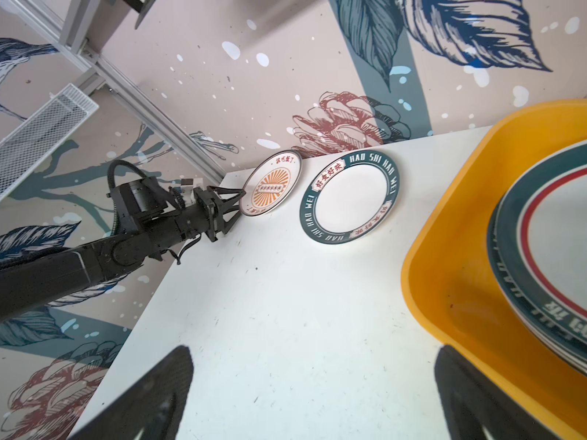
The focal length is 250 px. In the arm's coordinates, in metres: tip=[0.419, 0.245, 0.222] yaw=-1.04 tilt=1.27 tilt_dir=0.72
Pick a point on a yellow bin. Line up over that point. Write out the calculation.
Yellow bin: at (455, 301)
Where the gripper would land: (429, 416)
Error right in the image ≈ 0.055 m
Error up in the image ≈ 0.086 m
Image right, in the arm's axes = (cos(yaw), sin(yaw)) = (cos(-1.04), sin(-1.04)) = (0.506, -0.862)
Image up, in the arm's axes = (-sin(yaw), cos(yaw)) = (0.862, 0.506)
Move = error right × image right + error up × image up = 0.055 × (0.506, -0.862) + 0.086 × (0.862, 0.506) = (0.102, -0.004) m
New position = tip + move = (0.419, 0.245) + (0.102, -0.004) = (0.521, 0.241) m
Length of the move = √(0.102² + (-0.004)²) = 0.102 m
Lined up before the move (within 0.02 m)? 0.102 ≥ 0.02, so no
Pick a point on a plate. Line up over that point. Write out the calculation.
Plate: at (350, 194)
Where the gripper would land: (429, 416)
Error right in the image ≈ -0.038 m
Error up in the image ≈ 0.282 m
Image right, in the arm's axes = (cos(yaw), sin(yaw)) = (cos(-1.04), sin(-1.04)) = (0.506, -0.862)
Image up, in the arm's axes = (-sin(yaw), cos(yaw)) = (0.862, 0.506)
Move = error right × image right + error up × image up = -0.038 × (0.506, -0.862) + 0.282 × (0.862, 0.506) = (0.224, 0.175) m
New position = tip + move = (0.419, 0.245) + (0.224, 0.175) = (0.643, 0.420) m
Length of the move = √(0.224² + 0.175²) = 0.284 m
Lined up before the move (within 0.02 m)? 0.284 ≥ 0.02, so no
